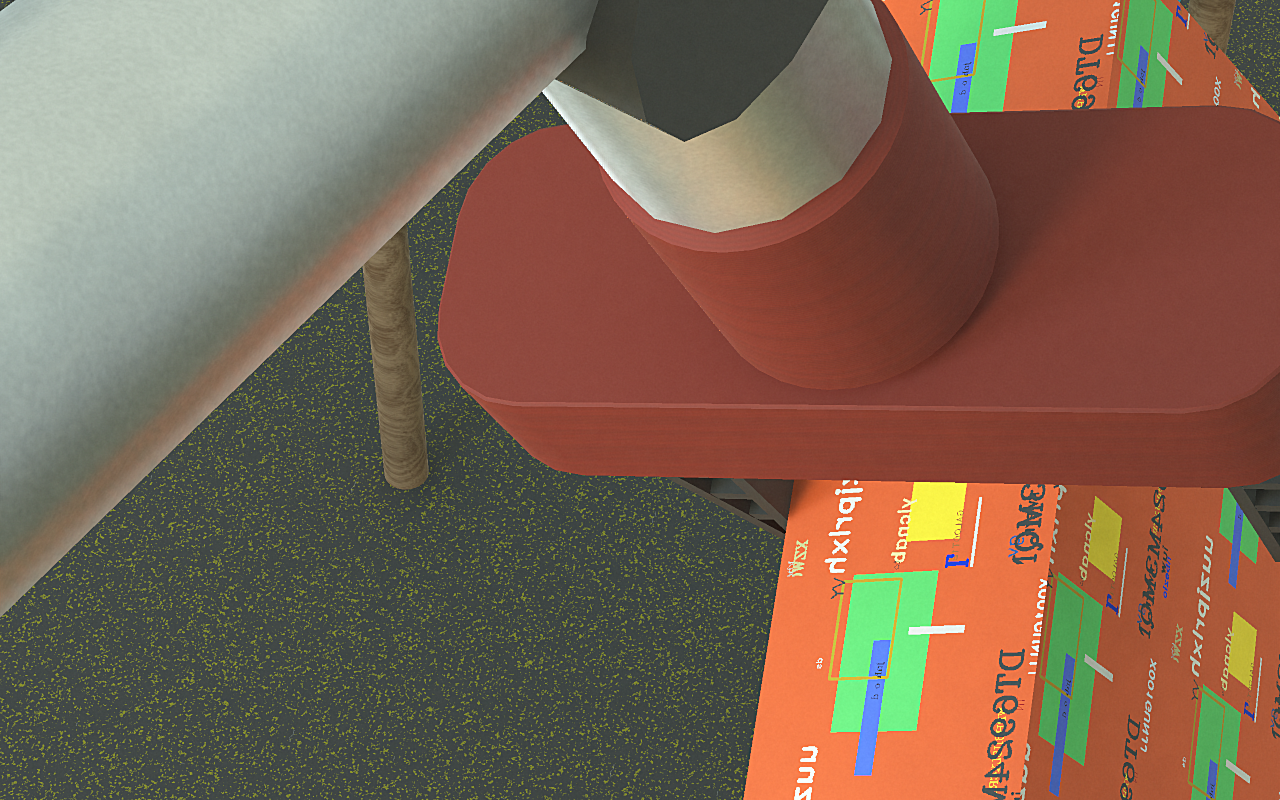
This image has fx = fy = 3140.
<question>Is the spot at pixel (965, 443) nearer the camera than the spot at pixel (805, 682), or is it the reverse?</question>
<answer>The spot at pixel (965, 443)</answer>
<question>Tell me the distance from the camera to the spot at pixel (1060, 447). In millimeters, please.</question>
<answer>493 millimetres</answer>
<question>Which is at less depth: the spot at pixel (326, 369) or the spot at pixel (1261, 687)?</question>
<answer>The spot at pixel (1261, 687)</answer>
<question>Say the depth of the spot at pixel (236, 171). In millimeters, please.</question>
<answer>310 millimetres</answer>
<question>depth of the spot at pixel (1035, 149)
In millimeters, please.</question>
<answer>500 millimetres</answer>
